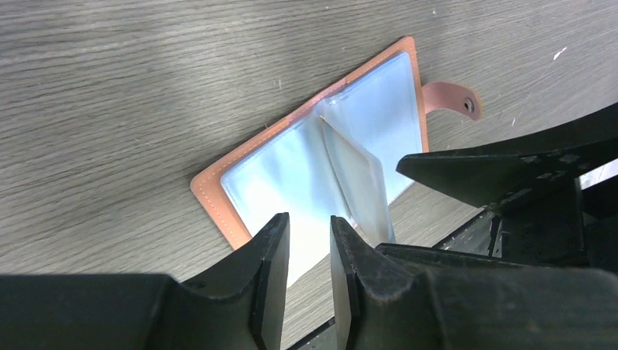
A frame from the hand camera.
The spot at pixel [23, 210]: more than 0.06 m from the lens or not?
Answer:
Yep.
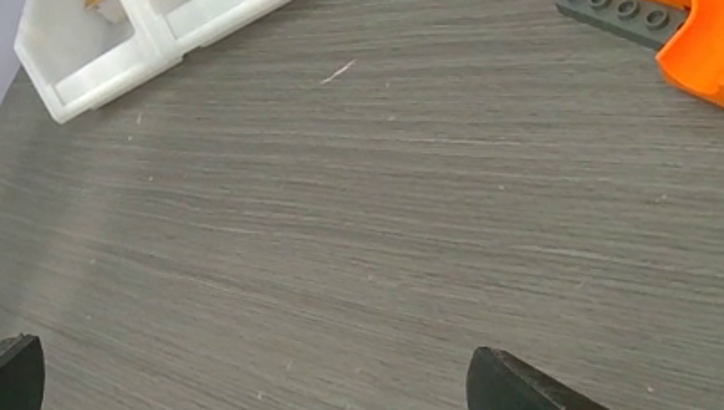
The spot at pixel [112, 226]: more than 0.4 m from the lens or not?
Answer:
Yep.
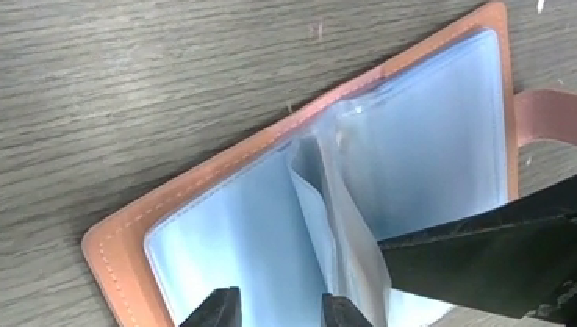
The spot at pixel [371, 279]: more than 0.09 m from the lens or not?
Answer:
Yep.
